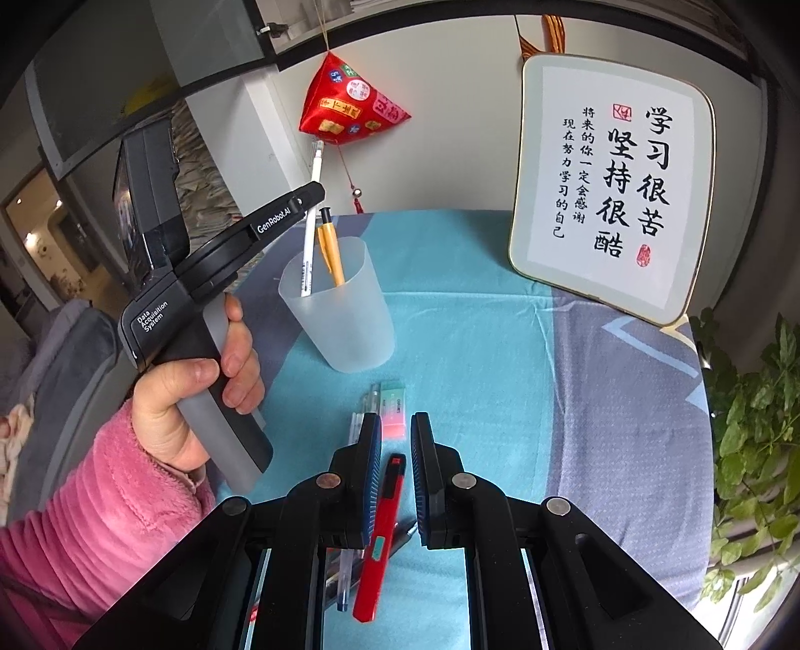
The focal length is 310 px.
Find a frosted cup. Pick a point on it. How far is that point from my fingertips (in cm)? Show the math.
Where the fingertips would meet: at (400, 426), depth ~ 12.9 cm
Frosted cup: at (348, 321), depth ~ 22.2 cm
Forward = object depth - fingertip depth = 22.2 - 12.9 = 9.3 cm
Right of the fingertips ~ -3.7 cm
Down from the fingertips ~ -5.1 cm
Total distance = sqrt(forward**2 + right**2 + down**2) = sqrt(9.3**2 + (-3.7)**2 + (-5.1)**2) = 11.2 cm
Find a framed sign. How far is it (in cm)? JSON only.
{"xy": [612, 206], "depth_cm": 20.5}
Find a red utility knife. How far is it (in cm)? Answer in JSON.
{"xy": [376, 556], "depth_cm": 15.5}
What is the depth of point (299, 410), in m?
0.258
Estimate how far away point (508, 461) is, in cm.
19.0
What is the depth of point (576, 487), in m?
0.164
